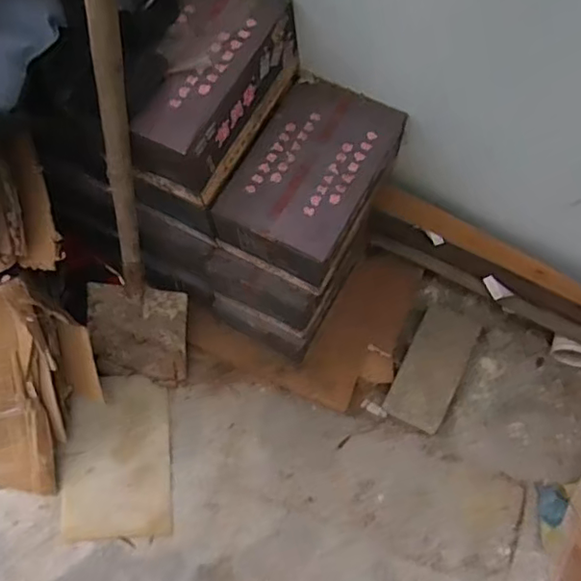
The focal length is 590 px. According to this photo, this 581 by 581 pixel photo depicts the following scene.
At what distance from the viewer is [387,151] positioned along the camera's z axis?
0.939 meters

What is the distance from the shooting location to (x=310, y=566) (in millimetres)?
1097

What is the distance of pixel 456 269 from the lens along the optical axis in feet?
4.031

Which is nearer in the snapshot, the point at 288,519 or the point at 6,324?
the point at 6,324

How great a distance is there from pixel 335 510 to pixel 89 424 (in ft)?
1.687

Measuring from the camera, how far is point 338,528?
111.9 cm

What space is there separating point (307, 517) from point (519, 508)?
415 millimetres

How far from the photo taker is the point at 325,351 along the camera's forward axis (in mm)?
1188

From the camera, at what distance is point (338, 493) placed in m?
1.142

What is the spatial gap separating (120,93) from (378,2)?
0.446 meters

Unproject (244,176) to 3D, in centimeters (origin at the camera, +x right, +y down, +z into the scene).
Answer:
(-7.1, -17.7, 92.3)

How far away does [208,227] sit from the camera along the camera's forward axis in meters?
0.923

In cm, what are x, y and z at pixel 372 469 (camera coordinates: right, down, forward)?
(16.1, 35.0, 115.7)

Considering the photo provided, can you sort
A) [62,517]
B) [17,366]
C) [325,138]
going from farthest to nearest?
[62,517], [17,366], [325,138]

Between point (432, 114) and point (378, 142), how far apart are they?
0.129m

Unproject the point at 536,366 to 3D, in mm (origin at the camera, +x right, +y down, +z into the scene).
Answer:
(523, 163, 1260)

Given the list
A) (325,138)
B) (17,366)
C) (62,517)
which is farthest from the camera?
(62,517)

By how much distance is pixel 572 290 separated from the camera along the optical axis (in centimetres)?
105.3

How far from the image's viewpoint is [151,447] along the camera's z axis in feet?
3.853

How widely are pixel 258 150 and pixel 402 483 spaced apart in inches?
26.98

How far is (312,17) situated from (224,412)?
74.9cm

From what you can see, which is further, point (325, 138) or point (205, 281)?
point (205, 281)
